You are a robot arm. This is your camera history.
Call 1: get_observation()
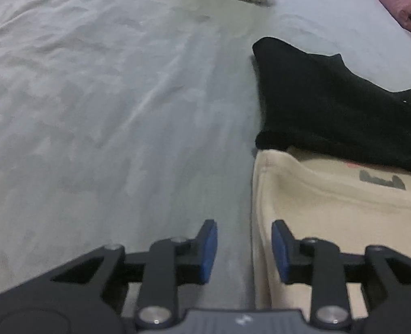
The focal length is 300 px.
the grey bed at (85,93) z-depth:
23.3 cm
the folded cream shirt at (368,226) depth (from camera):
22.0 cm
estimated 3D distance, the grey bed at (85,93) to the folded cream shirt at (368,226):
25.9 cm
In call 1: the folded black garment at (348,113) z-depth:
29.1 cm
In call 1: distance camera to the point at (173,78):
27.2 cm
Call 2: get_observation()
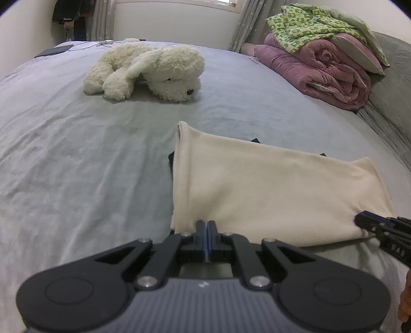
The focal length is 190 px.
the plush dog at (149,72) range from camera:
31.7 cm
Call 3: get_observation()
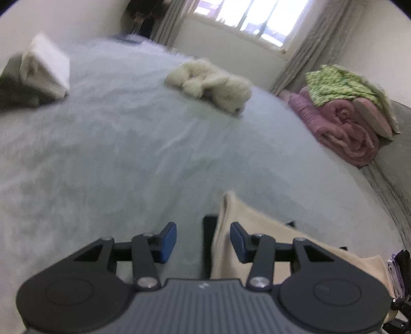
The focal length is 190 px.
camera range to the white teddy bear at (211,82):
52.4 cm
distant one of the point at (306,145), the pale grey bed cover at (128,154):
the point at (306,145)
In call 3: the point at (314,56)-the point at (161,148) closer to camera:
the point at (161,148)
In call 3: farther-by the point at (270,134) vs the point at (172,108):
15.6 cm
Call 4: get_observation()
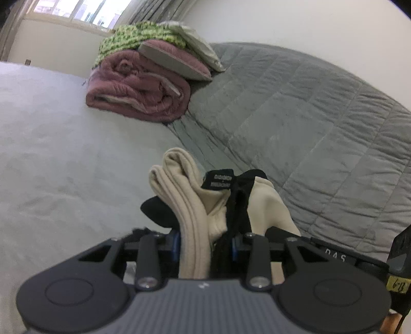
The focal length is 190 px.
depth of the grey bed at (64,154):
37.5 cm
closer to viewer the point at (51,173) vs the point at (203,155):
the point at (51,173)
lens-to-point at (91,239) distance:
25.7 cm
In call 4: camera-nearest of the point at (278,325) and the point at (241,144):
the point at (278,325)
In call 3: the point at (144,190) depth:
23.3 cm
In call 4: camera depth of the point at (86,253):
7.5 cm
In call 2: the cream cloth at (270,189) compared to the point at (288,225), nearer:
the point at (288,225)
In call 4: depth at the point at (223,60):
100.2 cm
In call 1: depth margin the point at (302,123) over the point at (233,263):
6.7 cm
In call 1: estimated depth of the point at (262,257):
18.7 cm
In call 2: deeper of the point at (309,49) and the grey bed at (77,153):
the point at (309,49)
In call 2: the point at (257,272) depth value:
6.6 cm
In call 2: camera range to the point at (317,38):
58.8 cm
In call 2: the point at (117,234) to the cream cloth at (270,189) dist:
16.6 cm
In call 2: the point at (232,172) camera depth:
20.6 cm
